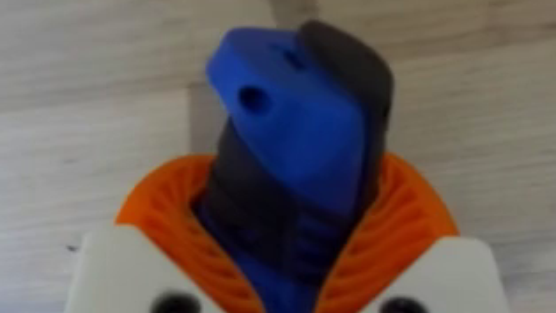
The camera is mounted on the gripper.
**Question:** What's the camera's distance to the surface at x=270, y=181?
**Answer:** approx. 16.3 cm

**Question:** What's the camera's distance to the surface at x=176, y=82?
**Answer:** approx. 21.2 cm

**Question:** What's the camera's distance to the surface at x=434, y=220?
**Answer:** approx. 15.0 cm

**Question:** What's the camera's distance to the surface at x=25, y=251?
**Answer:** approx. 24.2 cm

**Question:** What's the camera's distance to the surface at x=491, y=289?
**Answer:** approx. 12.9 cm

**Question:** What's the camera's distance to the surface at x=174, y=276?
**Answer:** approx. 12.9 cm

